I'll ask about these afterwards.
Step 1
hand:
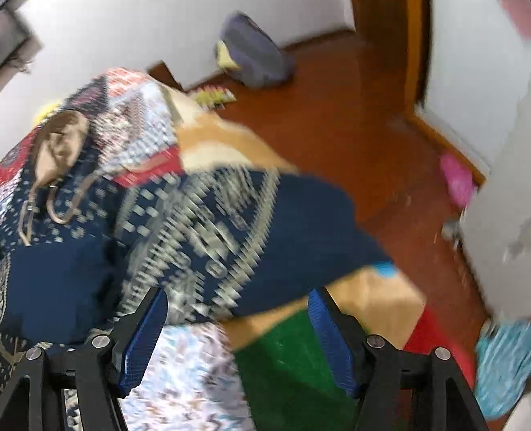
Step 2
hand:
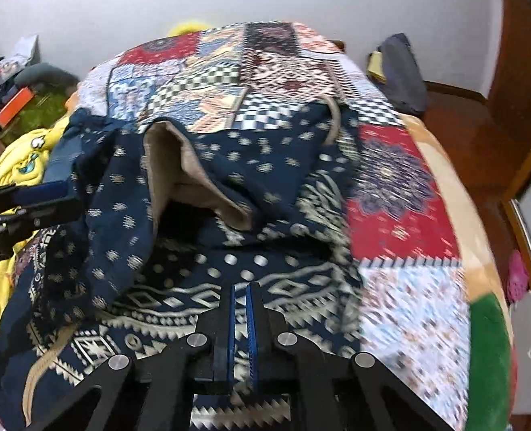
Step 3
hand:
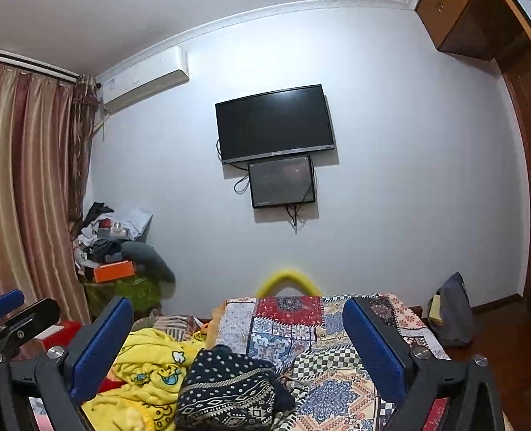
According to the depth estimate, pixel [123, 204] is 1.790 m from the camera.
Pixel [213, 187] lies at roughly 1.641 m from the camera.
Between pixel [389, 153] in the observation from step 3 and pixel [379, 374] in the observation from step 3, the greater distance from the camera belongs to pixel [389, 153] in the observation from step 3.
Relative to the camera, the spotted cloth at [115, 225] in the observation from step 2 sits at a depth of 0.161 m.
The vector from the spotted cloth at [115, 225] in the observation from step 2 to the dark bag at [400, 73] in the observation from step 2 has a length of 1.474 m.
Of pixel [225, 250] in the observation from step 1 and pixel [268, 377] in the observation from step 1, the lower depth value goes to pixel [268, 377] in the observation from step 1.
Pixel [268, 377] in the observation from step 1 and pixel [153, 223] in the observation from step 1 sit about 0.159 m from each other.
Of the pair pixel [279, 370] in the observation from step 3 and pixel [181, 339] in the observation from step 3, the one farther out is pixel [181, 339] in the observation from step 3.
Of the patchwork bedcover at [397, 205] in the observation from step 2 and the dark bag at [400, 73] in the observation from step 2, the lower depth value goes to the patchwork bedcover.
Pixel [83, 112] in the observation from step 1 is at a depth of 0.449 m.
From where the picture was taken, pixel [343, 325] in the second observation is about 0.152 m away.
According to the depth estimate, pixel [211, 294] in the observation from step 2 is 0.176 m from the camera.
